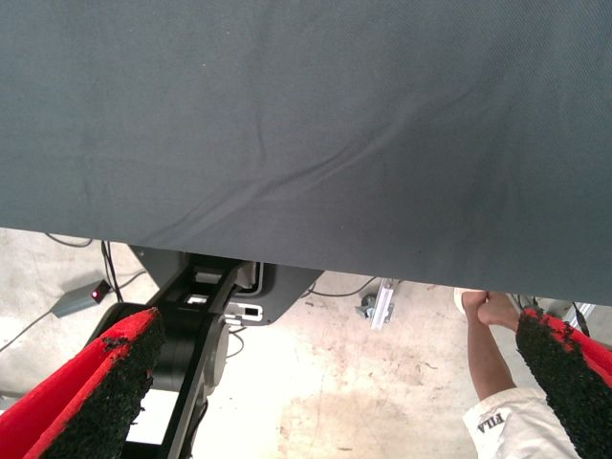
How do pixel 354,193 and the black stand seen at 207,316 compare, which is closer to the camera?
Pixel 354,193 is closer to the camera.
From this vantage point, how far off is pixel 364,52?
Its depth is about 20 cm.
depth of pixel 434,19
19 cm.
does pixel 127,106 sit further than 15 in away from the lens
No
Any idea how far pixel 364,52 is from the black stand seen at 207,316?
Just about 47 cm.
